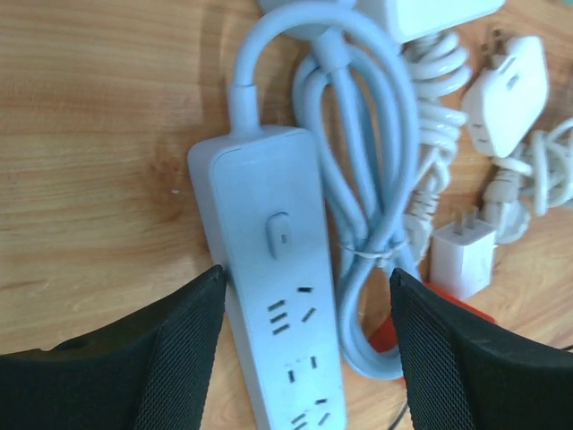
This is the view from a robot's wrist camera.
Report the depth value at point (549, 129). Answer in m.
0.294 metres
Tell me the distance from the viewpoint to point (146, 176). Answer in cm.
14.3 centimetres
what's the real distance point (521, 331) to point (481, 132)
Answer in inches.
10.7 inches
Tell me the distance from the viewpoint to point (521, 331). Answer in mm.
392 millimetres
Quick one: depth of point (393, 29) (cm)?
14.7 centimetres
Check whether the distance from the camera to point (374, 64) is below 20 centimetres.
yep
